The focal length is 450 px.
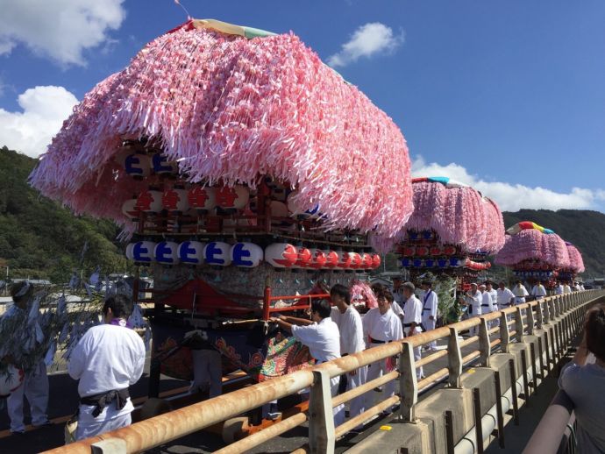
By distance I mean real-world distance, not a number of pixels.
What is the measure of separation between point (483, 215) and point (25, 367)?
13049 millimetres

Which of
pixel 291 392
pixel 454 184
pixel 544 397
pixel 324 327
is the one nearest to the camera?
pixel 291 392

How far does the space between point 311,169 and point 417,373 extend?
4894 mm

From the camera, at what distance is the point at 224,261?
5.68m

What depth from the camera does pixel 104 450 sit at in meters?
1.50

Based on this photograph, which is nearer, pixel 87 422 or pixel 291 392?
pixel 291 392

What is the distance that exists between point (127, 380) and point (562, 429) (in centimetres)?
293

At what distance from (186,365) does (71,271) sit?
2.19 metres

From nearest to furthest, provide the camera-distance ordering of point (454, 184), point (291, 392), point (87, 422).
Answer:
point (291, 392), point (87, 422), point (454, 184)

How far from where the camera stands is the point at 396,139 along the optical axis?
7609 millimetres

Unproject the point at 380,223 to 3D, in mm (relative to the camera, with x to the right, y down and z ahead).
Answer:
(1258, -49, 7203)

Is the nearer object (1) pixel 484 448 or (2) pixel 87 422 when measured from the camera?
(2) pixel 87 422

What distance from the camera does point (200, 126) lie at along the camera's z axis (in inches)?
209

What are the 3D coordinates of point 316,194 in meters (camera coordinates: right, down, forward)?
(0.17, -0.39, 5.34)

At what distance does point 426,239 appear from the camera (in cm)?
1447

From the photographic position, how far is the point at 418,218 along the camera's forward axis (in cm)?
1390

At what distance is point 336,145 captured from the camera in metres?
5.62

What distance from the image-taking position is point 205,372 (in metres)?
6.23

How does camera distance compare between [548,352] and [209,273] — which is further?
[548,352]

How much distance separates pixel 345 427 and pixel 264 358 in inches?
105

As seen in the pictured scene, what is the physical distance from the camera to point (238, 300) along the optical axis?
5855 millimetres

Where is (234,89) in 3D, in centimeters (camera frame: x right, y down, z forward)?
(-79, -160, 523)

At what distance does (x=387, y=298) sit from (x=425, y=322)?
13.6 ft
